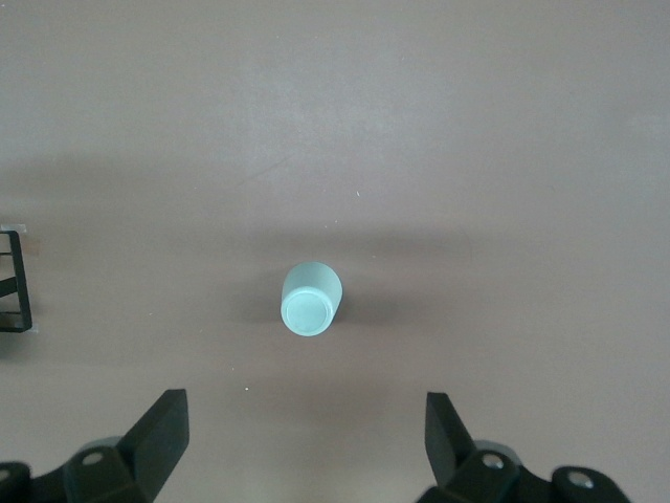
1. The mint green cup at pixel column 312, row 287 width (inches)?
2.7 inches, roughly.
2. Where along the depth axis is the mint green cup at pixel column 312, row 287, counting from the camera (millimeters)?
434 millimeters from the camera.
